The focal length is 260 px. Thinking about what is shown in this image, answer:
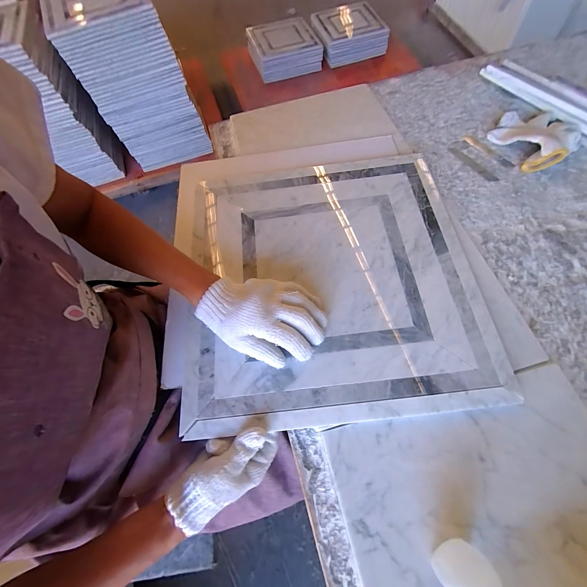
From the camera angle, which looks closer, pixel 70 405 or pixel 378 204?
pixel 70 405

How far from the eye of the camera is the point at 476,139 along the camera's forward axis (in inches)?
18.93

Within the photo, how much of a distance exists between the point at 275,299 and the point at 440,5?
280.3cm

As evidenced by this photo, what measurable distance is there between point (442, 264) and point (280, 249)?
0.760 feet

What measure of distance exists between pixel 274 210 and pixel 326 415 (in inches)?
12.14

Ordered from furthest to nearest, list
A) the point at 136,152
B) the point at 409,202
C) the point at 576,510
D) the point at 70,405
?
the point at 136,152 → the point at 409,202 → the point at 576,510 → the point at 70,405

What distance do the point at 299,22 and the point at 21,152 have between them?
2274mm

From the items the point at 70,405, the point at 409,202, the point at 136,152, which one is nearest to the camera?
the point at 70,405

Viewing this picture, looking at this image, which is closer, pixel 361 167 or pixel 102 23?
pixel 361 167

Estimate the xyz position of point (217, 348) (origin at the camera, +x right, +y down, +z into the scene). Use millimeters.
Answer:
(-100, 73, 337)

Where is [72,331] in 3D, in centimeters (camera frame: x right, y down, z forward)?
(-17.7, 3.1, 20.6)

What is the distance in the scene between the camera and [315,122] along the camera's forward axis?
0.519 m

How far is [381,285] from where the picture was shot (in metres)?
0.355

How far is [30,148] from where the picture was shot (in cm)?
22.4

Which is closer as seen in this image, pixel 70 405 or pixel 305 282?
pixel 70 405

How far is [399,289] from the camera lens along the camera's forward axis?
13.82 inches

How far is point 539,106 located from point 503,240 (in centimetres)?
31.7

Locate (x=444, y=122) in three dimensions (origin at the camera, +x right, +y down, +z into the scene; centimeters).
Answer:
(29.7, -33.6, 50.6)

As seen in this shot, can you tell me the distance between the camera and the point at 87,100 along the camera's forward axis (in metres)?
1.106

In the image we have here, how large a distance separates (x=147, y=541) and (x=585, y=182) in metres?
0.789

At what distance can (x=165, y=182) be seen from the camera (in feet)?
4.719

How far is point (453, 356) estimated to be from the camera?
315 mm

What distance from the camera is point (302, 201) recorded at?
41.7 cm
